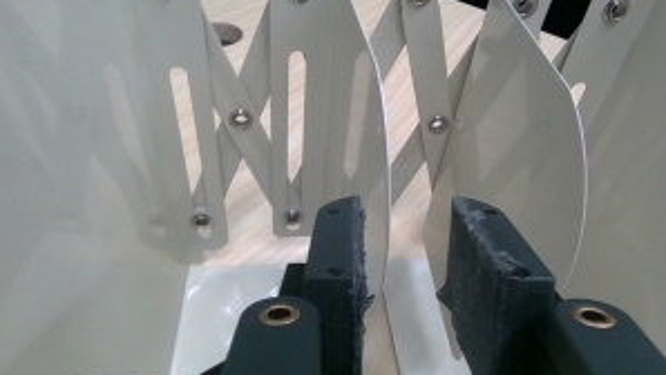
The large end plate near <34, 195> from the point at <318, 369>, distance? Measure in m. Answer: 0.106
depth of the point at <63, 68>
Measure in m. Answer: 0.143
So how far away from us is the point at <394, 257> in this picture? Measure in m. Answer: 0.275
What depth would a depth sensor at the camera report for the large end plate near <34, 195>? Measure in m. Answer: 0.131
